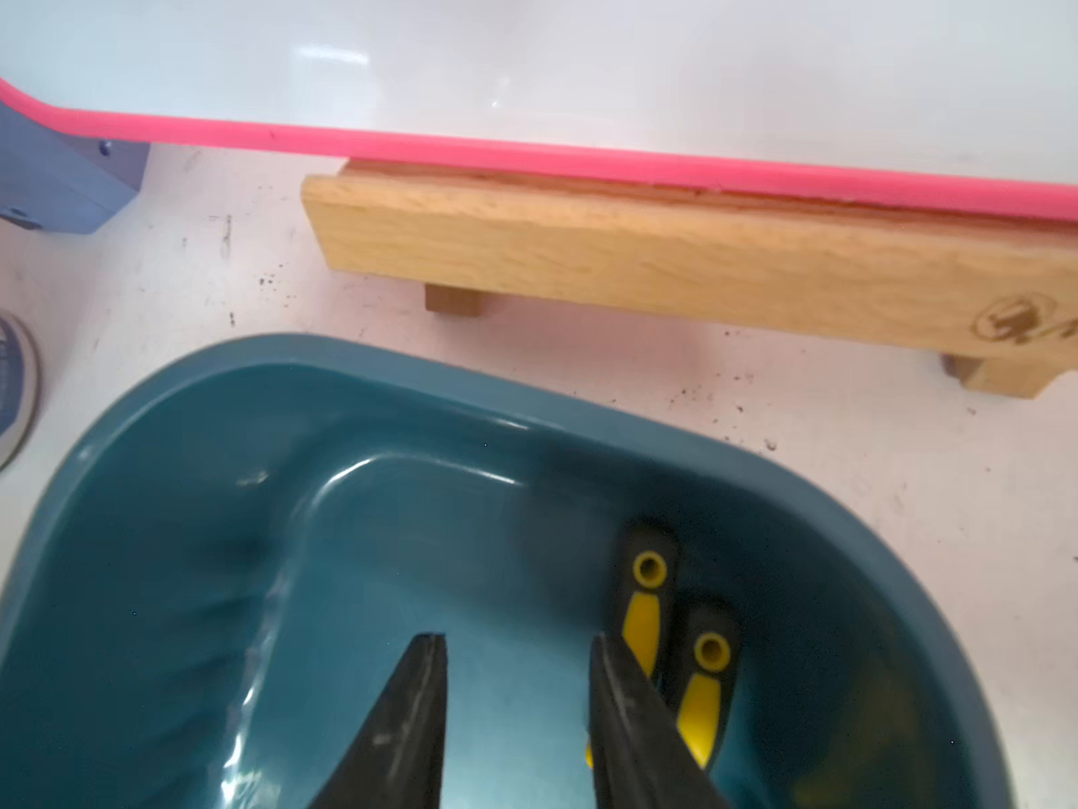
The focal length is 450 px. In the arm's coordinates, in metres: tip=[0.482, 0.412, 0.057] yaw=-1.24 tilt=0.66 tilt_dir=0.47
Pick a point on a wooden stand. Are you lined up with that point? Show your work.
Wooden stand: pixel (1035, 298)
Going straight down, the gripper lands at: (546, 616)
Error right in the image: about 0.091 m
Error up in the image: about 0.064 m
Image right, in the arm's axes = (cos(yaw), sin(yaw)) = (cos(-1.24), sin(-1.24)) = (0.325, -0.946)
Image up, in the arm's axes = (-sin(yaw), cos(yaw)) = (0.946, 0.325)
Move = error right * image right + error up * image up = 0.091 * (0.325, -0.946) + 0.064 * (0.946, 0.325) = (0.090, -0.065) m
Target = tip + move = (0.482, 0.412) + (0.090, -0.065) = (0.572, 0.347) m
Distance to move = sqrt(0.090^2 + (-0.065)^2) = 0.111 m
Lined up (within 0.02 m)? 0.111 >= 0.02, so no
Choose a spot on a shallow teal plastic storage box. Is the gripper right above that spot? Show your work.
Shallow teal plastic storage box: pixel (316, 498)
Going straight down, the gripper lands at: (546, 616)
Error right in the image: about -0.073 m
Error up in the image: about 0.030 m
Image right, in the arm's axes = (cos(yaw), sin(yaw)) = (cos(-1.24), sin(-1.24)) = (0.325, -0.946)
Image up, in the arm's axes = (-sin(yaw), cos(yaw)) = (0.946, 0.325)
Move = error right * image right + error up * image up = -0.073 * (0.325, -0.946) + 0.030 * (0.946, 0.325) = (0.005, 0.079) m
Target = tip + move = (0.482, 0.412) + (0.005, 0.079) = (0.487, 0.491) m
Distance to move = sqrt(0.005^2 + 0.079^2) = 0.079 m
Lined up (within 0.02 m)? 0.079 >= 0.02, so no
